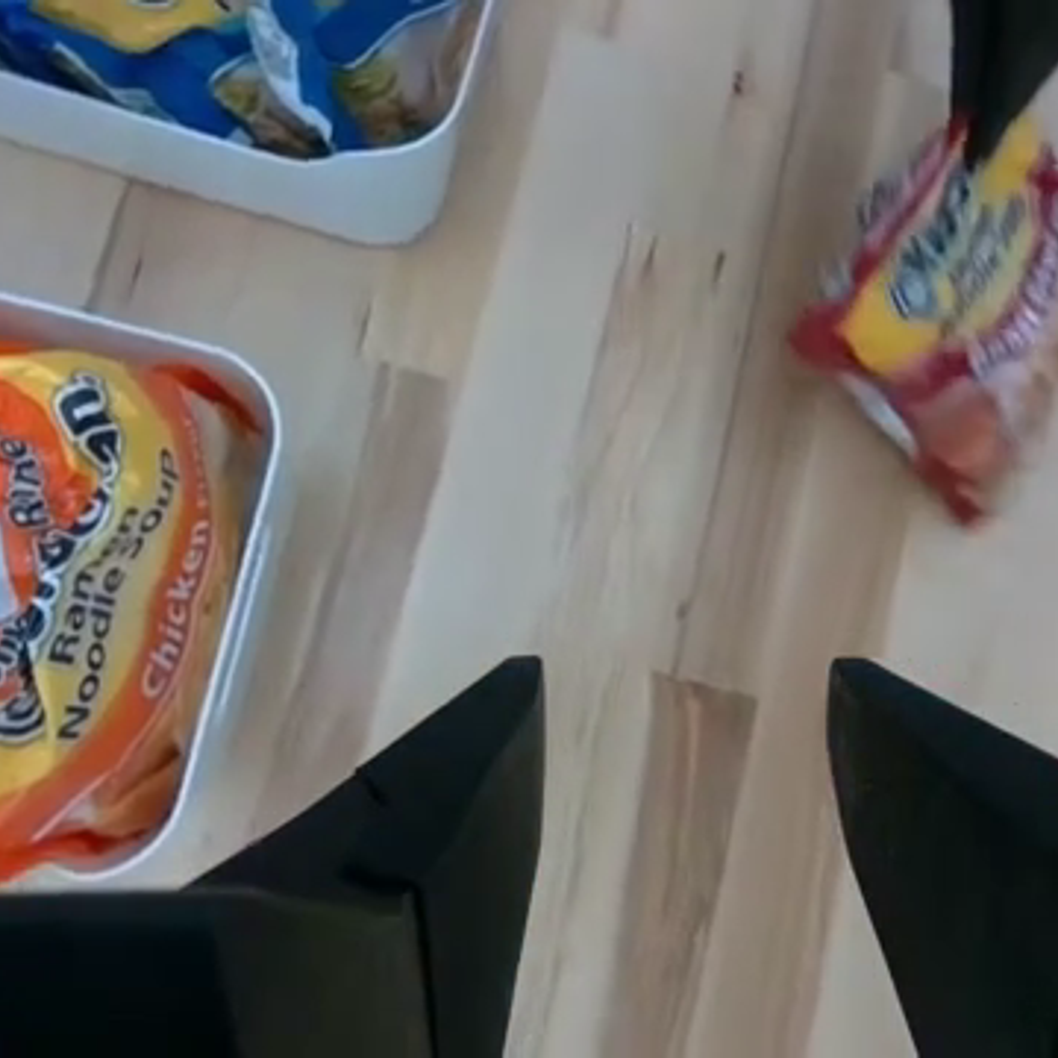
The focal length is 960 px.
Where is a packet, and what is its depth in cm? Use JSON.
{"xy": [974, 292], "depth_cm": 33.4}
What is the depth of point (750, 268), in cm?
37.1
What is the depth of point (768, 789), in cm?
34.4
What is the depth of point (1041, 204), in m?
0.347
